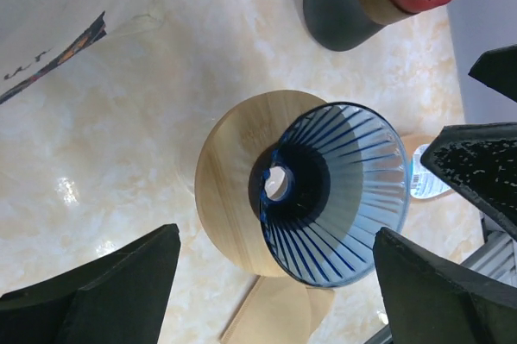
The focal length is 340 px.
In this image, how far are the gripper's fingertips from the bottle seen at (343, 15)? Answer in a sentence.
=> It's 26.8 cm.
